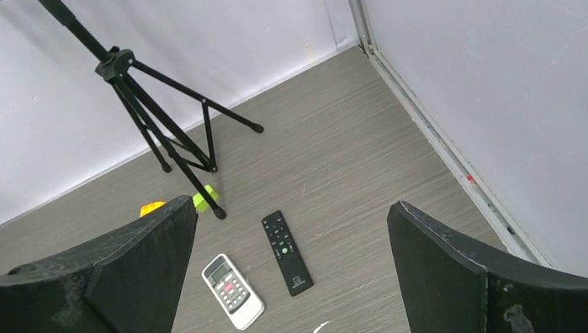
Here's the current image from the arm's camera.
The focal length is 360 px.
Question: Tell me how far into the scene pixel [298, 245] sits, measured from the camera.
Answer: about 60.9 cm

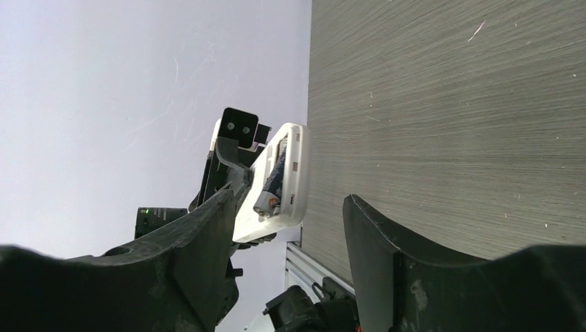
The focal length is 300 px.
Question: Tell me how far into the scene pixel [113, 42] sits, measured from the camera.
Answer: about 62.8 cm

